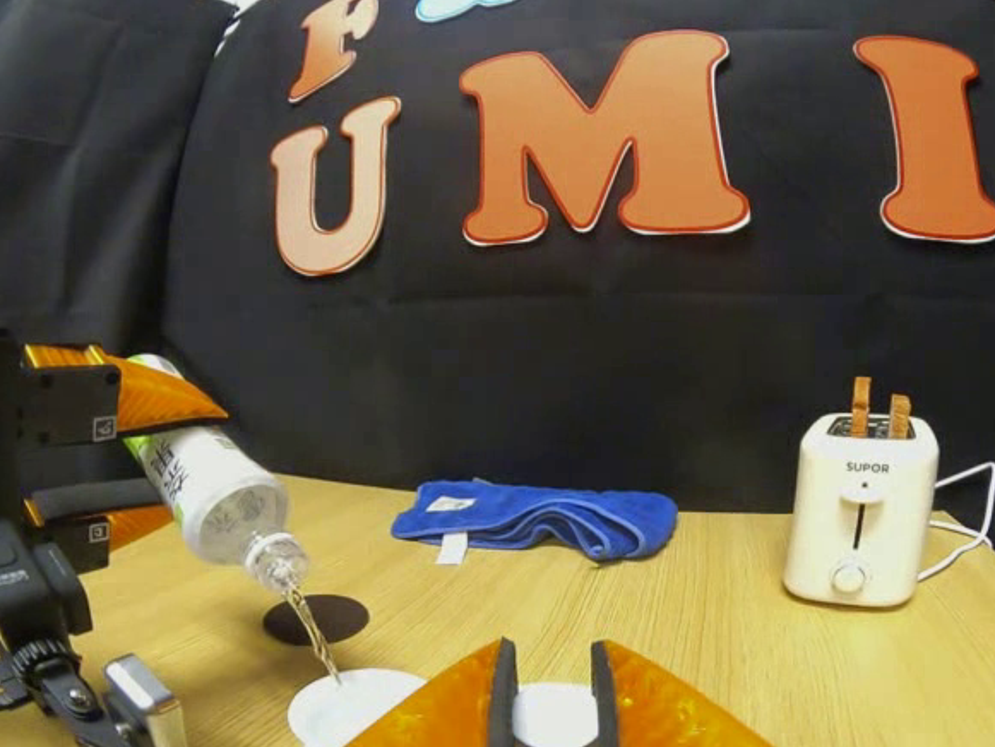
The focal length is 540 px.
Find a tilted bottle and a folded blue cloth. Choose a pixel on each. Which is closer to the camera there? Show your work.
Tilted bottle: pixel (208, 485), depth ≈ 21.2 cm
Folded blue cloth: pixel (536, 519), depth ≈ 60.0 cm
Depths: 21.2 < 60.0
Answer: tilted bottle
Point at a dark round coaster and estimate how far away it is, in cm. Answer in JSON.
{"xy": [327, 614], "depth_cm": 42.1}
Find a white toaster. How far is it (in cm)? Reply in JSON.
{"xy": [862, 511], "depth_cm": 36.3}
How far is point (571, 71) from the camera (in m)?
0.601
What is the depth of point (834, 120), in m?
0.466
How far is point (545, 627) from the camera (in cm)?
41.2
